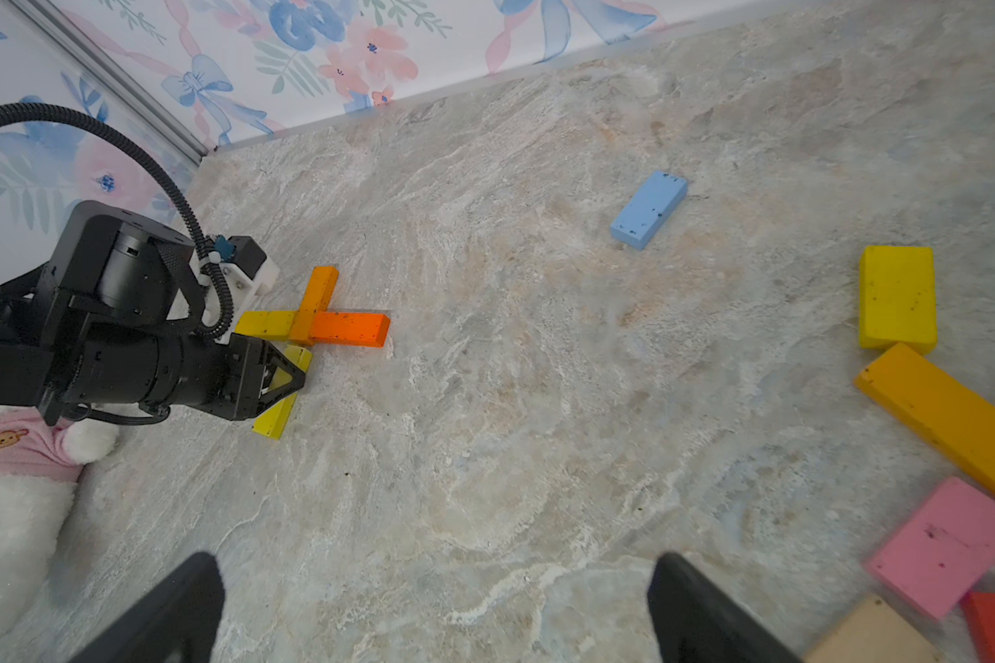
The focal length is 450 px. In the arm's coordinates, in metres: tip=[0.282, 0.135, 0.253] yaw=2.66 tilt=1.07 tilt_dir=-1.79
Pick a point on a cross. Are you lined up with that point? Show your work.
Cross: at (311, 322)
Spot straight below the gripper: (605, 603)
Error right in the picture ≈ -0.258 m
Error up in the picture ≈ 0.242 m
Picture right, in the arm's axes = (cos(yaw), sin(yaw)) = (cos(2.66), sin(2.66)) = (-0.886, 0.463)
Picture up, in the arm's axes = (-sin(yaw), cos(yaw)) = (-0.463, -0.886)
Move = error right × picture right + error up × picture up = -0.258 × (-0.886, 0.463) + 0.242 × (-0.463, -0.886) = (0.117, -0.334) m
New position = tip + move = (0.282, 0.135) + (0.117, -0.334) = (0.399, -0.199) m
Length of the move = √(0.117² + (-0.334)²) = 0.354 m
Lined up (within 0.02 m)? 0.354 ≥ 0.02, so no
